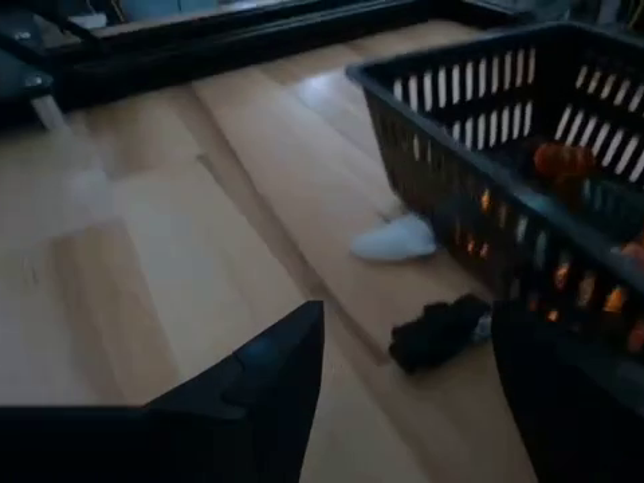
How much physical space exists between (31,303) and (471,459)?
0.15 metres

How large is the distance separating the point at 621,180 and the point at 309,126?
6.25 inches

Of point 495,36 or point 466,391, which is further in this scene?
point 495,36

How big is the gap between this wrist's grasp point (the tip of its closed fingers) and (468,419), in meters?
0.04

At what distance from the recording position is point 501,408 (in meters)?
0.12

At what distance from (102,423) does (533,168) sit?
201 mm

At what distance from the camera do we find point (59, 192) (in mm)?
216

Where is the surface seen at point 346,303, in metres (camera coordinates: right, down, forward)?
(0.009, 0.021, 0.148)

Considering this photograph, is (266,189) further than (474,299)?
Yes

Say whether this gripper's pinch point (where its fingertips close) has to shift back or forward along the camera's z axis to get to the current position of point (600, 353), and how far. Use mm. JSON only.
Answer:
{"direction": "back", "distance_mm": 37}

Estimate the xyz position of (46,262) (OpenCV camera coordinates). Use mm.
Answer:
(-106, 8, 178)

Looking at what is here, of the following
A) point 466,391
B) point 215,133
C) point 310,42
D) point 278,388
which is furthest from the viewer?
point 310,42

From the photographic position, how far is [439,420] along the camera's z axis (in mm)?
115

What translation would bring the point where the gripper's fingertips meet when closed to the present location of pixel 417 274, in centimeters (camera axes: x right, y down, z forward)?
(1.3, -0.7, 4.7)

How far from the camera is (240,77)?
31.0 cm

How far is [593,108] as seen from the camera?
0.19m

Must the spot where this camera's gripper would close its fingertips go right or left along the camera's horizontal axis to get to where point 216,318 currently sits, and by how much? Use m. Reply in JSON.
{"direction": "left", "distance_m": 0.056}

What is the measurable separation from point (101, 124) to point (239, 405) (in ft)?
0.84

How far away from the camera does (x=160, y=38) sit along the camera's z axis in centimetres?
34.8

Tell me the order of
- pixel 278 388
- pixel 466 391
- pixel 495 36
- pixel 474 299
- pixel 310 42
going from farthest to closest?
pixel 310 42 > pixel 495 36 > pixel 474 299 > pixel 466 391 > pixel 278 388

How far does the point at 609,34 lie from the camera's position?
175 mm

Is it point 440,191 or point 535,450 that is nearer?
point 535,450

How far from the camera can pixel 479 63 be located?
0.19 meters

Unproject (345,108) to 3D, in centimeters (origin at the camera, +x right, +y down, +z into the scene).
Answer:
(1.4, -7.9, 26.0)

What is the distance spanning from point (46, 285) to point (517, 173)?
0.20m

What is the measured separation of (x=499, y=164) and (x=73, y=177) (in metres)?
0.21

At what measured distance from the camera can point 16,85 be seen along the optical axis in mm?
262
